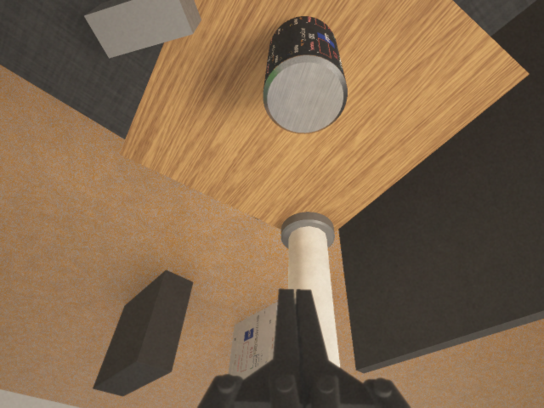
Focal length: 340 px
The scene depth at the block seen at (141, 23) is 322mm.
Comparing the can seen at (304, 76) and point (446, 229), the more distant object is point (446, 229).
Measured point to point, point (192, 248) and the can seen at (304, 76) are 1475mm apart.
The actual distance between the block seen at (141, 23) and point (538, 244) is close to 526mm.
The camera's distance to point (157, 325) comes out to 1607mm.
From the lens, point (538, 244) is about 435mm away.
